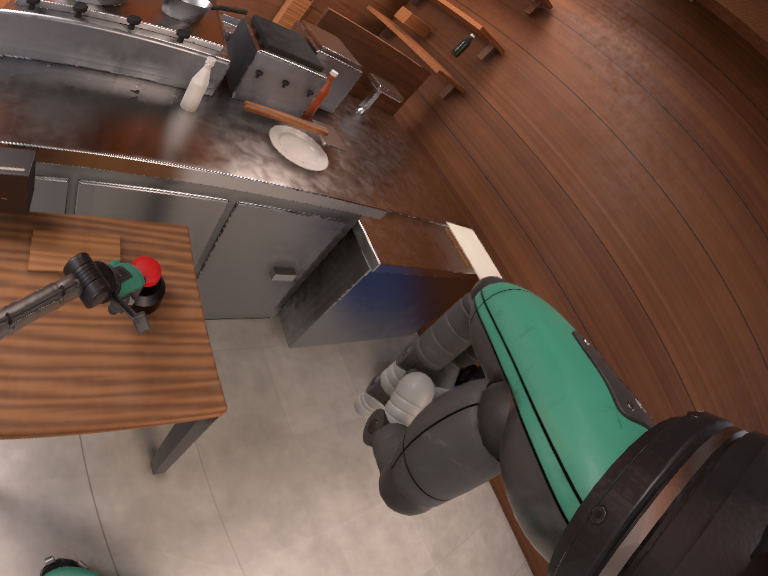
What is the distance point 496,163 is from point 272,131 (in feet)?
5.488

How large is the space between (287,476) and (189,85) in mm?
1567

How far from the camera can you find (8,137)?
47.8 cm

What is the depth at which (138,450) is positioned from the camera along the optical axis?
3.736 ft

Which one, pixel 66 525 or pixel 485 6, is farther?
pixel 485 6

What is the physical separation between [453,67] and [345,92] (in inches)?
60.19

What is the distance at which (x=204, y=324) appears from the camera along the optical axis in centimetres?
76.6

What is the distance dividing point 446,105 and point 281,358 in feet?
7.091

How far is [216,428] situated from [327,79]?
147.8 centimetres

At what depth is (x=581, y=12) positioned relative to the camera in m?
1.835

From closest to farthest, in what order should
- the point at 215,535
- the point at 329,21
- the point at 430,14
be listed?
the point at 215,535 < the point at 329,21 < the point at 430,14

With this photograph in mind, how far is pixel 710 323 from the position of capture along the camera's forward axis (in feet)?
4.739

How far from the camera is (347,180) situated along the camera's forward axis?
1316 millimetres

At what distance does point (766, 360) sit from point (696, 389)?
44.7 cm

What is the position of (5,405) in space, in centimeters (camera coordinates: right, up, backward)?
(-63.6, -19.7, -37.8)

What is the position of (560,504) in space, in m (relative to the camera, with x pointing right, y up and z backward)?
(0.035, -0.044, -0.061)

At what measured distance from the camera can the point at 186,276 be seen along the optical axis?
2.618ft

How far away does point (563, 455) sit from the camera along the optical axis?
0.219 feet

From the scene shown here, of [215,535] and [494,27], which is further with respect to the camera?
[494,27]

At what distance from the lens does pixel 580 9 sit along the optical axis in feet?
6.023

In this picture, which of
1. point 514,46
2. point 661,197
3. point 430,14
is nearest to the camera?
point 661,197

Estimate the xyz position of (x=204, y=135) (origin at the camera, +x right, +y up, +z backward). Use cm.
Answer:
(-51.5, 43.7, -93.3)

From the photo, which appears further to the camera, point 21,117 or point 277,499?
point 277,499
